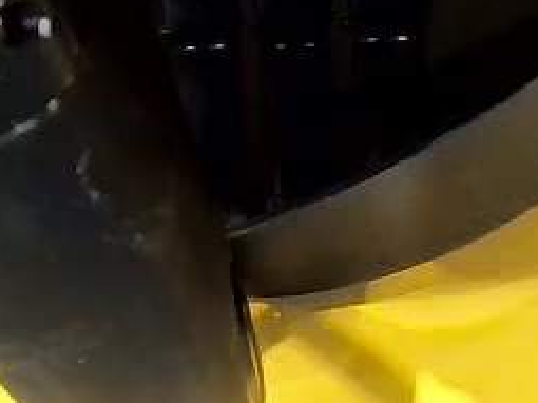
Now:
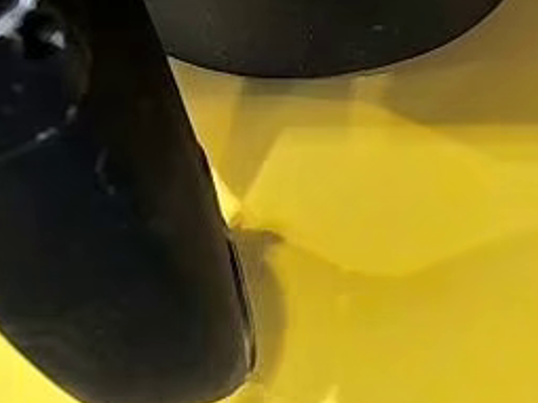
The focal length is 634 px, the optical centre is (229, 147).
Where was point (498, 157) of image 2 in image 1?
out of view
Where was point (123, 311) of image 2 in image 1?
on the gripper
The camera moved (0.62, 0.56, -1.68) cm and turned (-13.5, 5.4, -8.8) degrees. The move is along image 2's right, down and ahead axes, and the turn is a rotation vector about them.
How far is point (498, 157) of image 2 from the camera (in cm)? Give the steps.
Match in image 1: out of view, so can't triangulate
Estimated depth ≈ 14.3 cm
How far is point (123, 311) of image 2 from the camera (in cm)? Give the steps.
Match in image 1: it moves with the camera, so can't triangulate
Estimated depth ≈ 7.1 cm
